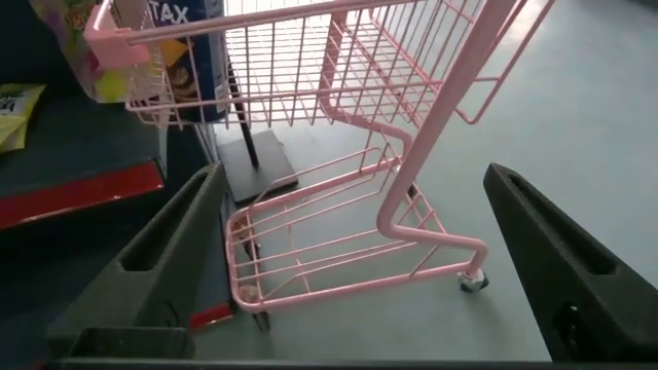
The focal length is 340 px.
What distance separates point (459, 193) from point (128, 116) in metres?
0.989

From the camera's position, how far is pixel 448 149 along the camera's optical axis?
4.187 feet

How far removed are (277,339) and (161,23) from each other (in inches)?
29.50

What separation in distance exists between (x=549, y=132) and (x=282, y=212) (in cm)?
112.3

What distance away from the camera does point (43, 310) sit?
30.06 inches

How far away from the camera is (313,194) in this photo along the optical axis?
111.2 cm

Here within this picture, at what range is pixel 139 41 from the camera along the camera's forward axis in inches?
11.51

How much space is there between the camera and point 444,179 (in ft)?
3.892

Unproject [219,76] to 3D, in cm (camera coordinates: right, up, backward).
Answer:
(-11.5, 12.0, -36.5)

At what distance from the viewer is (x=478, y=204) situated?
1124 millimetres

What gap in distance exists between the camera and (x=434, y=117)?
408 millimetres

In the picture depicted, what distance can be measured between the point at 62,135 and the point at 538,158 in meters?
1.418

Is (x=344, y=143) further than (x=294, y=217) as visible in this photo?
Yes

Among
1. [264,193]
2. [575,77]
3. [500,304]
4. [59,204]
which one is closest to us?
[59,204]

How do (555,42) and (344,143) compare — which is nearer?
(344,143)

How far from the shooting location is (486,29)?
0.328 metres

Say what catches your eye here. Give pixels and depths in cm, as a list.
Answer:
- blue can (190,62): 33.5 cm

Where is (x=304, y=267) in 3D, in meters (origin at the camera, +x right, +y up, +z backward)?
(-0.059, -0.229, -0.952)
